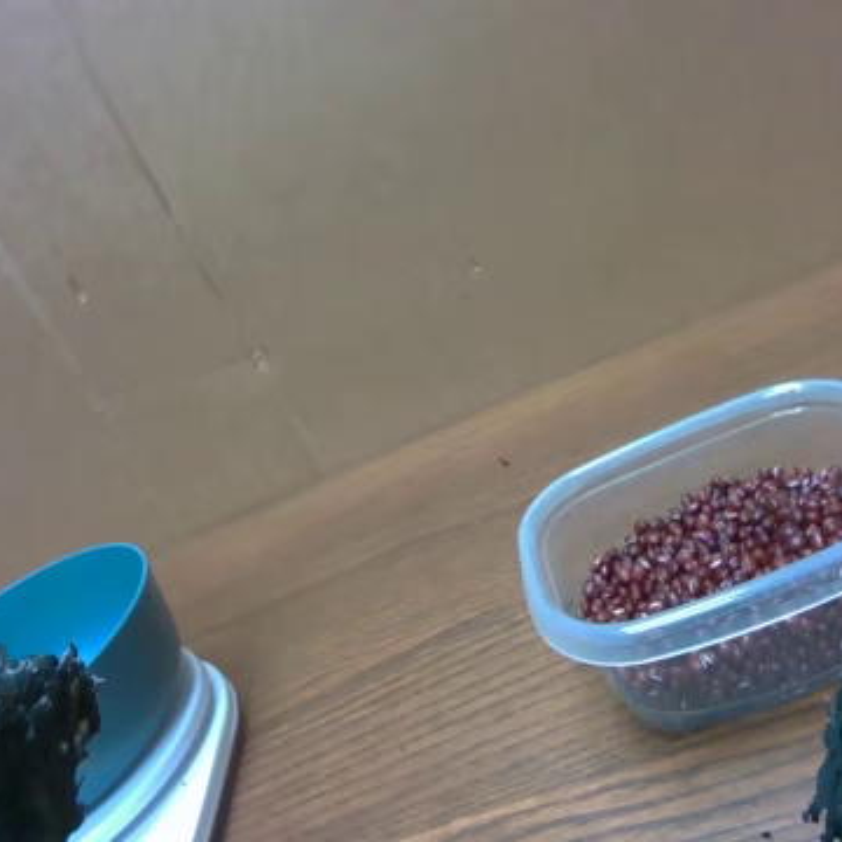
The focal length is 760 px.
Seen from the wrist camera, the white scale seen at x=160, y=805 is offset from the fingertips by 0.14 metres to the left.
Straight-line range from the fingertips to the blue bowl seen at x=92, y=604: 0.41 metres.
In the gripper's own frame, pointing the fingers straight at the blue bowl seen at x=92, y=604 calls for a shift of 0.22 metres to the left and 0.21 metres down.
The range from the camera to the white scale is 0.35 metres.
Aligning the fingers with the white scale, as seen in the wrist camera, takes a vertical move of 0.23 metres down.
